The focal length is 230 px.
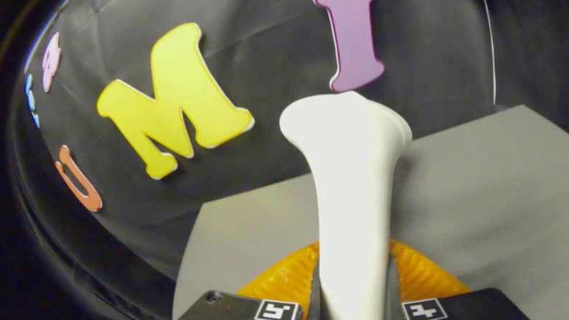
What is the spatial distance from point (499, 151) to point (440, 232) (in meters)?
0.135

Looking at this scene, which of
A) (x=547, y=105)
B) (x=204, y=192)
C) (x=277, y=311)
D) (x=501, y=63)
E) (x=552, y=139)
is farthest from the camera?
(x=204, y=192)

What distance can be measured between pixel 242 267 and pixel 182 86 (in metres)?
0.410

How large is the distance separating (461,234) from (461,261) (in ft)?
0.091

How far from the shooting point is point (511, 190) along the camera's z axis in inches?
5.07

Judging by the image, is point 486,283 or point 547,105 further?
point 547,105

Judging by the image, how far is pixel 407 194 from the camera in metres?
0.198

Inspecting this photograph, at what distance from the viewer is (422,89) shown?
19.22 inches

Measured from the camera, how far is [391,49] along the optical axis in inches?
17.57

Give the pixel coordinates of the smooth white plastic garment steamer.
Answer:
(351, 212)

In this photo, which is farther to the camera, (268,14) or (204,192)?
(204,192)

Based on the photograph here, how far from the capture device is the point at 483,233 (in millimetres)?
121

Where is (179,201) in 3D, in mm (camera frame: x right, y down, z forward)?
(-322, 137, 627)

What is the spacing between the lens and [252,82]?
47.3cm

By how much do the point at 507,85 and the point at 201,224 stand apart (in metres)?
0.719

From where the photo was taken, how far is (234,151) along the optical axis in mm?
551

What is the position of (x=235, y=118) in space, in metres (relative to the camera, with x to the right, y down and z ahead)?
(-0.112, -0.103, 0.500)

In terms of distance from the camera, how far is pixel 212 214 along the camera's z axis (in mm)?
331
